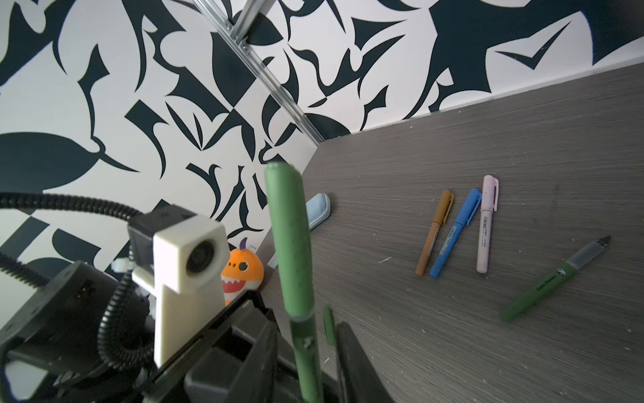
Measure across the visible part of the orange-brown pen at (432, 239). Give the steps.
Physical size: about 13.6 cm
Edge pixels: (420, 276), (450, 190)
Apparent size = sqrt((450 - 420)^2 + (276 - 190)^2) = 91 px
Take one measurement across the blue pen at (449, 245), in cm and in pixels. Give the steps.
Physical size: about 13.7 cm
Edge pixels: (432, 277), (479, 190)
Apparent size = sqrt((479 - 432)^2 + (277 - 190)^2) = 99 px
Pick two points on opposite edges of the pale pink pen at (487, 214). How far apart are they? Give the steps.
Physical size: about 13.5 cm
Edge pixels: (481, 273), (492, 176)
Apparent size = sqrt((492 - 481)^2 + (273 - 176)^2) = 98 px
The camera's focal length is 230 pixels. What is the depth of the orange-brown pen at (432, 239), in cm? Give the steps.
Distance = focal length * physical size / apparent size = 230 * 13.6 / 91 = 34.4 cm
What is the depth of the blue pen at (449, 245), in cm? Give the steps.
Distance = focal length * physical size / apparent size = 230 * 13.7 / 99 = 31.8 cm
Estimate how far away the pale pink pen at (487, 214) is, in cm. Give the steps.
Distance = focal length * physical size / apparent size = 230 * 13.5 / 98 = 31.7 cm
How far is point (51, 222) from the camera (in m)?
0.49
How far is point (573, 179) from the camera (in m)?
0.27
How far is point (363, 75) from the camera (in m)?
0.56
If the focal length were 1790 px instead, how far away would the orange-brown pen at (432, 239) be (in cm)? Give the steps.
Distance = focal length * physical size / apparent size = 1790 * 13.6 / 91 = 267.5 cm
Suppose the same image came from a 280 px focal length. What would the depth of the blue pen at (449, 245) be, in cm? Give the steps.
Distance = focal length * physical size / apparent size = 280 * 13.7 / 99 = 38.7 cm
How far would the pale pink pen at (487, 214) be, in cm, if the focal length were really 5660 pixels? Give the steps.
Distance = focal length * physical size / apparent size = 5660 * 13.5 / 98 = 779.7 cm
